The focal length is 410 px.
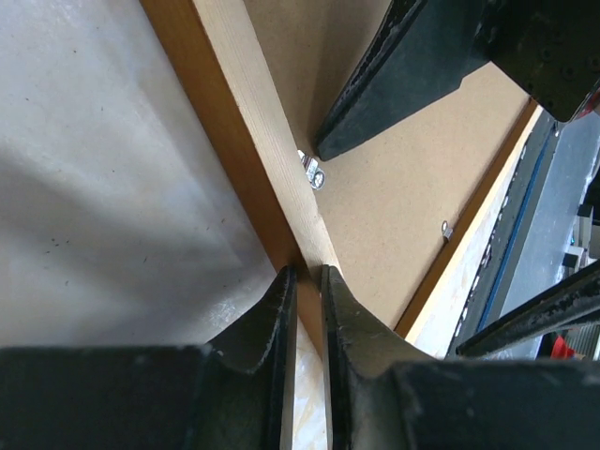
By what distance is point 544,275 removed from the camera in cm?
67.0

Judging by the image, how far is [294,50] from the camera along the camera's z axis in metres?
0.137

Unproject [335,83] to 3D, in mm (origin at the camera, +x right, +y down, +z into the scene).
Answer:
(14, -54, 155)

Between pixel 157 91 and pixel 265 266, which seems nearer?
pixel 157 91

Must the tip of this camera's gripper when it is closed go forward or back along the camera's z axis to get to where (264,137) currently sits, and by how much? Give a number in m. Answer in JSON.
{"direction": "back", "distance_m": 0.035}

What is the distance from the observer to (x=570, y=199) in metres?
0.735

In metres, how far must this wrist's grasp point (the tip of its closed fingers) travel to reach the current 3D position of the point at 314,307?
0.018

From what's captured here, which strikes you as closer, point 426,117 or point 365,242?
point 365,242

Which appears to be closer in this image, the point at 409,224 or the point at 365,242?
the point at 365,242

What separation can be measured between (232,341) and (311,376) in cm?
12.4

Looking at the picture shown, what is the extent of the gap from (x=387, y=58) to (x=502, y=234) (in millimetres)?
353

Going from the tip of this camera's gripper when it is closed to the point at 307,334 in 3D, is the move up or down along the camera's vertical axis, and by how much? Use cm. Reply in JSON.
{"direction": "down", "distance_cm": 3.0}

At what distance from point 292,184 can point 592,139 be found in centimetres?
91.9

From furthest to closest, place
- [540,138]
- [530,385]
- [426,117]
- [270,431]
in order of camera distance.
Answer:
[540,138] > [426,117] > [270,431] > [530,385]

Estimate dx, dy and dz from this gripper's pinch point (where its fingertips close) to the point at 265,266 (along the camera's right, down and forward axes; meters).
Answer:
(-0.016, -0.003, 0.005)

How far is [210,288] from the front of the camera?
0.136 metres

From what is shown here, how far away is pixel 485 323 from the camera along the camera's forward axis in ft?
1.380

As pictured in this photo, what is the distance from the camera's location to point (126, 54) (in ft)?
0.329

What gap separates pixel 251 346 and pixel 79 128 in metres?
0.065

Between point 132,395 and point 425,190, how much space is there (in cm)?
21.6

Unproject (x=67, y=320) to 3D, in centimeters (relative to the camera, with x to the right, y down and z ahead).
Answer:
(-5.8, 2.4, 10.2)

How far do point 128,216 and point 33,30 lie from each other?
0.046 metres

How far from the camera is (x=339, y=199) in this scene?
171mm

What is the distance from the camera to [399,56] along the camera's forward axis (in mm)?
126

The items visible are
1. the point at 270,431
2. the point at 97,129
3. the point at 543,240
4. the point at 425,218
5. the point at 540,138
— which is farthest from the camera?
the point at 543,240

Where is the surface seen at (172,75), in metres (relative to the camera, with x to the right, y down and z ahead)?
(-0.035, -0.041, 0.110)

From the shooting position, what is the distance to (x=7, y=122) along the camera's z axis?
3.34 inches
